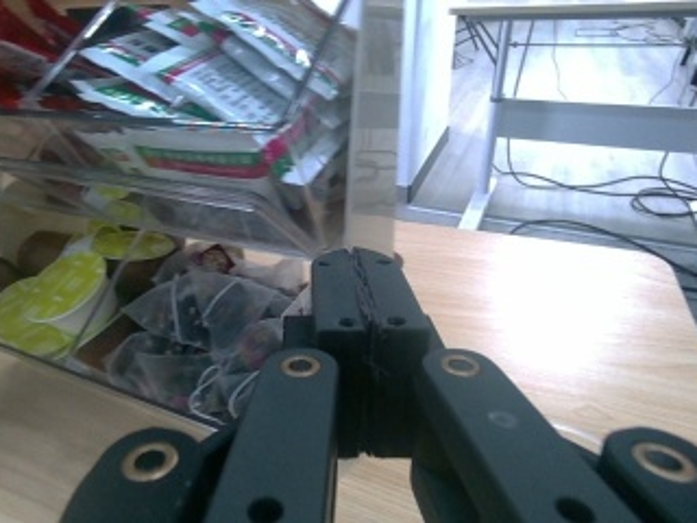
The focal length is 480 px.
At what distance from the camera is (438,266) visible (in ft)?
1.459

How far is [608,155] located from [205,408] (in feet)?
7.922

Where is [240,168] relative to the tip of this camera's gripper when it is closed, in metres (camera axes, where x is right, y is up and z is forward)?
(-0.043, 0.043, 0.073)

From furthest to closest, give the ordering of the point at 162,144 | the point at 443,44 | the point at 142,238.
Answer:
the point at 443,44
the point at 142,238
the point at 162,144

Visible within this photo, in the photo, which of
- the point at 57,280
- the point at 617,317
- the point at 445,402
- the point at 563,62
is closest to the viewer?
the point at 445,402

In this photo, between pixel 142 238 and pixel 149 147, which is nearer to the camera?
pixel 149 147

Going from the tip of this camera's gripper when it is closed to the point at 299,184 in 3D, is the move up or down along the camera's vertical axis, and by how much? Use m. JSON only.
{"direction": "up", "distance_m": 0.038}

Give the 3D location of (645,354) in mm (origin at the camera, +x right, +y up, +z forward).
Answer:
(209, -65, 350)

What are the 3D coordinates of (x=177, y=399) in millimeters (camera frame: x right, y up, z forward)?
(-91, -74, 246)

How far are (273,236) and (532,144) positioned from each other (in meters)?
2.411

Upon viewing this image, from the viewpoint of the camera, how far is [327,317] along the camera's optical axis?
8.6cm

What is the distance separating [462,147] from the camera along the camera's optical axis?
242.3cm

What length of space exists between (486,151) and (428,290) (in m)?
1.566

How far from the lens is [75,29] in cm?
20.2

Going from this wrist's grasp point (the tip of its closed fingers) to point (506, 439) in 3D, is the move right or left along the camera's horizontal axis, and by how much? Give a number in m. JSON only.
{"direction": "right", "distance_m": 0.019}

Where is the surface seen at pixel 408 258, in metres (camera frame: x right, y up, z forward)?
(0.056, 0.003, 0.457)

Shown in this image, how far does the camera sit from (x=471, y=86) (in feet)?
10.907

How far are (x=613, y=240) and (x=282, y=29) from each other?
1.729 metres

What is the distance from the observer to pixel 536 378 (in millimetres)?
331

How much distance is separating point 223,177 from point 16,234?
0.227 m

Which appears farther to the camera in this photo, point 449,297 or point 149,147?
point 449,297

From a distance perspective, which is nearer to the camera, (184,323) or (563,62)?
(184,323)

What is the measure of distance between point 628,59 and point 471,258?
3634 millimetres

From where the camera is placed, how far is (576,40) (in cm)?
348.2

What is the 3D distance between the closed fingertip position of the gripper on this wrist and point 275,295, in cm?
16.8

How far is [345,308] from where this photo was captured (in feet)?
0.294

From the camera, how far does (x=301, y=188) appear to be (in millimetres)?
195
